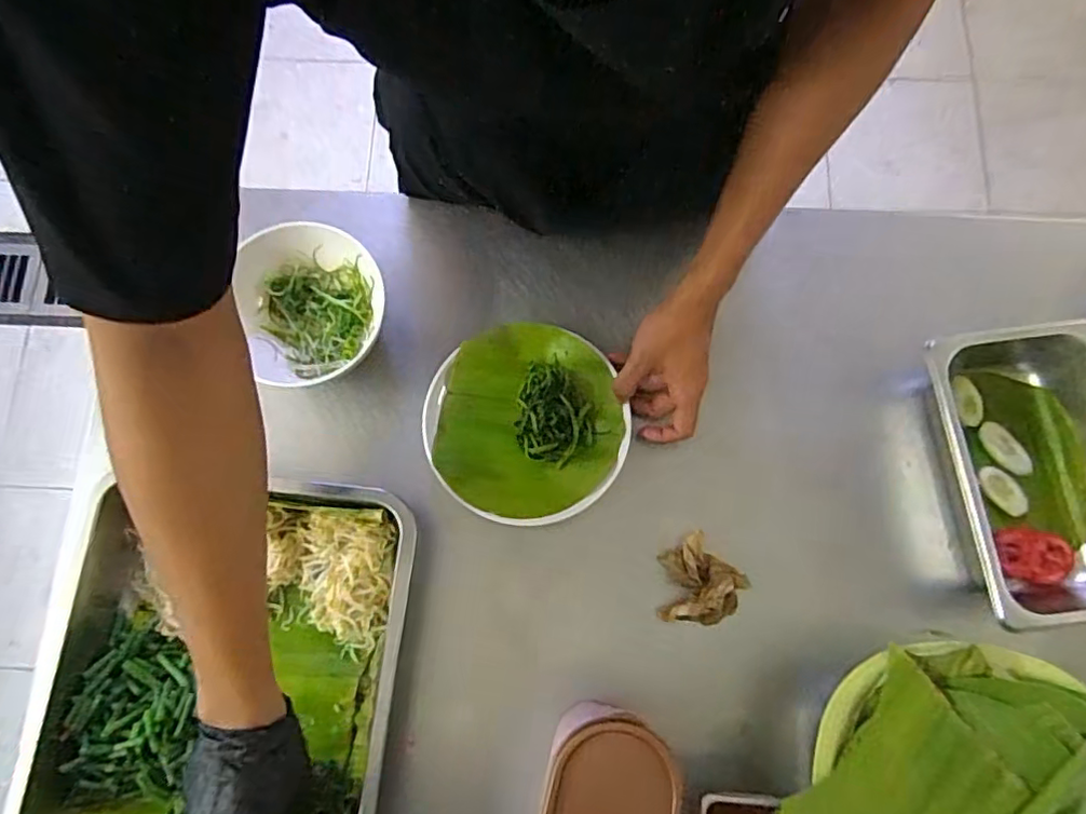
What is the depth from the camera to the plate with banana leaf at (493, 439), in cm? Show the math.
Opposite edges: (421, 424), (631, 424)
Physical size across the view ≈ 20.4 cm
Size in the image = 631 - 421 = 210 px
Focal length ≈ 620 px
Depth = focal length · physical size / size in the image = 620 · 20.4 / 210 = 60.2 cm
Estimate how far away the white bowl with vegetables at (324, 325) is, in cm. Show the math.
Opposite edges: (308, 221), (308, 387)
Physical size across the view ≈ 16.8 cm
Size in the image = 387 - 221 = 166 px
Depth = focal length · physical size / size in the image = 620 · 16.8 / 166 = 62.7 cm
